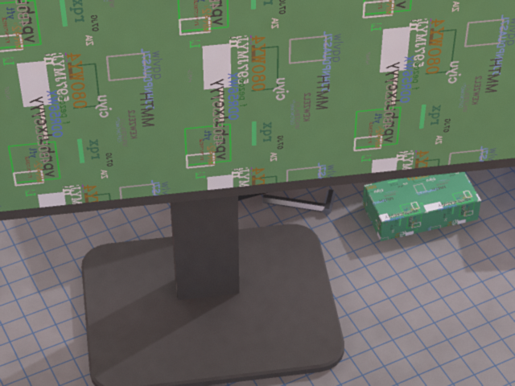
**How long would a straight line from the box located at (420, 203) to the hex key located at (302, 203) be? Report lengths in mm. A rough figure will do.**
about 112mm

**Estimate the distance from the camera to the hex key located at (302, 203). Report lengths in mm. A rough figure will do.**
about 1316mm

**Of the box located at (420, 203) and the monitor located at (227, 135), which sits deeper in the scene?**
the box

